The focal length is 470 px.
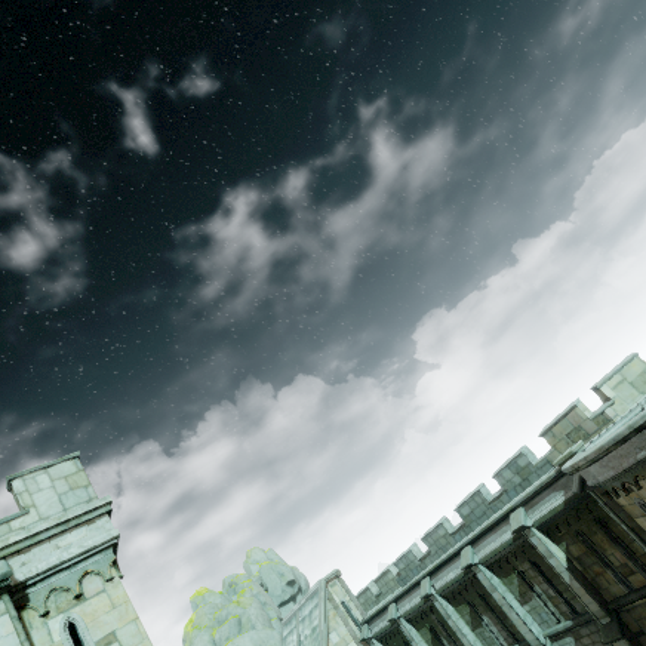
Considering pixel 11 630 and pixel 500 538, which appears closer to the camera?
pixel 11 630

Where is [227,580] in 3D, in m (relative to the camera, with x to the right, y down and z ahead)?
(-10.74, 29.82, 52.96)

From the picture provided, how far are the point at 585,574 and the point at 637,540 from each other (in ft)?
14.3

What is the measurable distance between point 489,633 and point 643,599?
7.72 m

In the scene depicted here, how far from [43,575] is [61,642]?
45.6 inches

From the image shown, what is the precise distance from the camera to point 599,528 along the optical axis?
587 inches

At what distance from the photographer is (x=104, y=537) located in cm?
907

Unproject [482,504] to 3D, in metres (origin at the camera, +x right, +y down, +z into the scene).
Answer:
(8.18, 9.34, 22.70)

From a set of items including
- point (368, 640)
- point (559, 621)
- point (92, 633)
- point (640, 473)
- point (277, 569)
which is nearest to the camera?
point (92, 633)

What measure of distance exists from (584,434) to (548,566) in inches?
214

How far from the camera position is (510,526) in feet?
57.3

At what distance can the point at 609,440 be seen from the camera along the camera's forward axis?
11.3 metres

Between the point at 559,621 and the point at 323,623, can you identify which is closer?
the point at 559,621

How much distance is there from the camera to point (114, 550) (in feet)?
30.9

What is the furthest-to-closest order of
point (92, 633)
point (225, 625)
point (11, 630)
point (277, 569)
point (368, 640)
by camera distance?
1. point (277, 569)
2. point (225, 625)
3. point (368, 640)
4. point (92, 633)
5. point (11, 630)

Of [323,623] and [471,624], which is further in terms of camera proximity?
[323,623]

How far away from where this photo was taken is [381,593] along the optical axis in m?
30.3

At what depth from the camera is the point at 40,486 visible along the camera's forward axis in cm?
945

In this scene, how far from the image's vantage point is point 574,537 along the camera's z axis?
617 inches

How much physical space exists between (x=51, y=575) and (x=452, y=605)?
18.7 metres

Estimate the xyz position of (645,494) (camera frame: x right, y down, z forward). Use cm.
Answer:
(851, 454, 1139)

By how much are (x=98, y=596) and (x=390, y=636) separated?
72.2 ft

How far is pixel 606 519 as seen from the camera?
14692 mm
